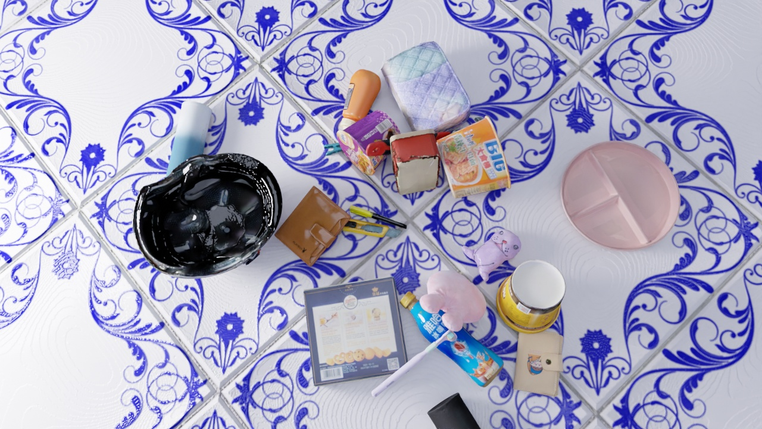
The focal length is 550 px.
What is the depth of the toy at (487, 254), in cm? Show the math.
Edge pixels: (477, 267), (518, 238)
Real size across the view ≈ 10.0 cm
Size in pixels = √((518 - 477)² + (267 - 238)²) = 50 px
Distance from the camera = focal length · real size / size in pixels = 550 · 10.0 / 50 = 110.0 cm
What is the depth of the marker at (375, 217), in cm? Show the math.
Edge pixels: (349, 208), (406, 227)
Real size across the view ≈ 12.3 cm
Size in pixels = √((406 - 349)² + (227 - 208)²) = 60 px
Distance from the camera = focal length · real size / size in pixels = 550 · 12.3 / 60 = 112.8 cm
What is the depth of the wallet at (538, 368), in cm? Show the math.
Edge pixels: (546, 331), (546, 395)
Real size across the view ≈ 12.0 cm
Size in pixels = 395 - 331 = 64 px
Distance from the camera = focal length · real size / size in pixels = 550 · 12.0 / 64 = 103.1 cm
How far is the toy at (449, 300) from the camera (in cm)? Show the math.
Edge pixels: (428, 278), (479, 319)
Real size across the view ≈ 12.1 cm
Size in pixels = √((479 - 428)² + (319 - 278)²) = 65 px
Distance from the camera = focal length · real size / size in pixels = 550 · 12.1 / 65 = 102.4 cm
